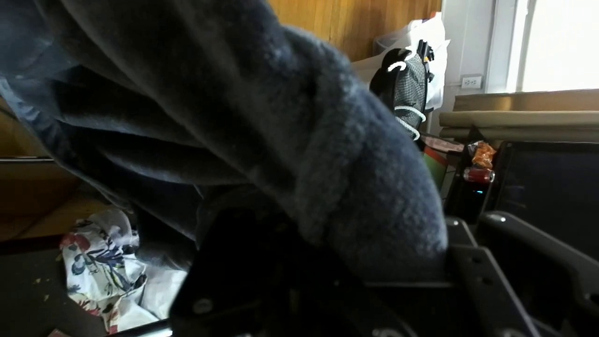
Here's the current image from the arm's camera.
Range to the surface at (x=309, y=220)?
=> 9.6 cm
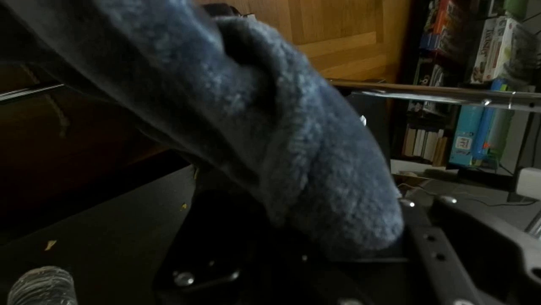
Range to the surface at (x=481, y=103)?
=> 46.5 cm
